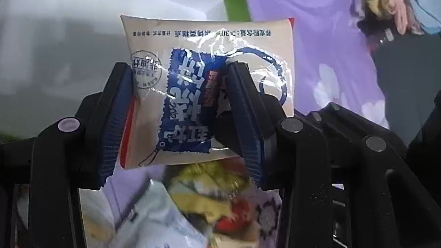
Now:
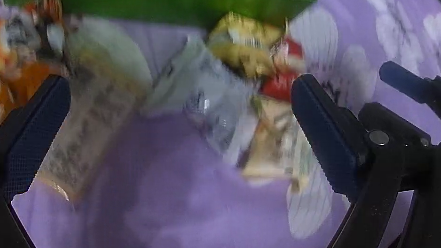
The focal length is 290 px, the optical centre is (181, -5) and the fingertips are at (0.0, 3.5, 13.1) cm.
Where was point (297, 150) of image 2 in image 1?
out of view
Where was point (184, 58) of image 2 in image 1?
[148, 205]
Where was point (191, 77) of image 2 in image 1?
[157, 230]
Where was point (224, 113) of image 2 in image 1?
out of view
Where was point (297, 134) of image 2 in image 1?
out of view
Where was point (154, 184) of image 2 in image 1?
out of view
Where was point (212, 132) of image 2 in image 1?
out of view
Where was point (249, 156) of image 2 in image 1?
out of view
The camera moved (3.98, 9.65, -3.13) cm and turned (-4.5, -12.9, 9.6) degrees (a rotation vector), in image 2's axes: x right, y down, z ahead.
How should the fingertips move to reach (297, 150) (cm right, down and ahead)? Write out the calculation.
In image 1: out of view, so can't triangulate
Estimated depth: about 19.1 cm
Right of the camera: about 9.1 cm
Down from the camera: about 12.2 cm
From the fingertips = (right, down, depth) - fingertips = (9.1, 12.2, 19.1) - (0.0, 3.5, 13.1) = (9.1, 8.7, 6.0) cm
Between the fingers? no
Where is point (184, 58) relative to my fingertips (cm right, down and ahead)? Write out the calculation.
In image 1: (148, 205)
Lens distortion: too large to triangulate
Estimated depth: about 22.1 cm
Right of the camera = (x - centre x) * depth / focal length = (184 - 181) * 22.1 / 290 = 0.2 cm
Down from the camera = (y - centre y) * depth / focal length = (58 - (-5)) * 22.1 / 290 = 4.8 cm
From the fingertips = (right, down, depth) - fingertips = (0.2, 4.8, 22.1) - (0.0, 3.5, 13.1) = (0.2, 1.3, 9.0) cm
Between the fingers? no
